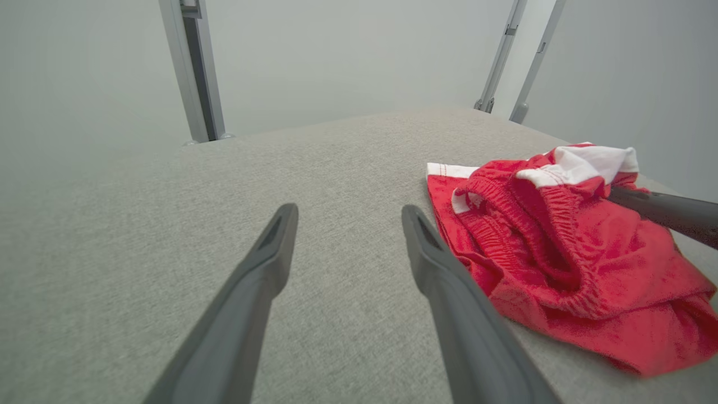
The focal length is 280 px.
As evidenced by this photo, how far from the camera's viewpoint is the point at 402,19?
0.72 m

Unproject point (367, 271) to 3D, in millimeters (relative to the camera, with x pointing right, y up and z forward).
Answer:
(6, -49, 174)

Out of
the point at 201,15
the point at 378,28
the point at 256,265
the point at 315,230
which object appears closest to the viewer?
the point at 256,265

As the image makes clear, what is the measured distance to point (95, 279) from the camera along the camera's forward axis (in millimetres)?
152

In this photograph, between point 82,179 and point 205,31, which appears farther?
point 205,31

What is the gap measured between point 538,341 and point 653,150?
40.86 inches

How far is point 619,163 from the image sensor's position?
0.636 ft

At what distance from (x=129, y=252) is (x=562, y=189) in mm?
275

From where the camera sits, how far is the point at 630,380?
0.463ft

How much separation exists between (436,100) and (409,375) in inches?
38.37

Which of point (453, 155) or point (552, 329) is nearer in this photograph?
point (552, 329)

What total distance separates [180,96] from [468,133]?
518mm

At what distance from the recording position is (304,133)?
31.6 cm

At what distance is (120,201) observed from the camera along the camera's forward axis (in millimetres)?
204

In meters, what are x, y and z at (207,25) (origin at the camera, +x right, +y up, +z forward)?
(-0.273, 0.307, 0.488)

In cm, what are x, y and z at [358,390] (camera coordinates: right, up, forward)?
(0.0, -9.0, 12.6)

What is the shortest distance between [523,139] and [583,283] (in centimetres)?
28.0

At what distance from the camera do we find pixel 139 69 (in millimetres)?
458

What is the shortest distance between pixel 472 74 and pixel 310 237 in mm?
1056

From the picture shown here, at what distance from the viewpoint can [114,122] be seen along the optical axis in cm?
47.3

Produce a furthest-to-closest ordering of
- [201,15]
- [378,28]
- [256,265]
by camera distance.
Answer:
[378,28] > [201,15] > [256,265]

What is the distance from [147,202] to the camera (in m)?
0.20
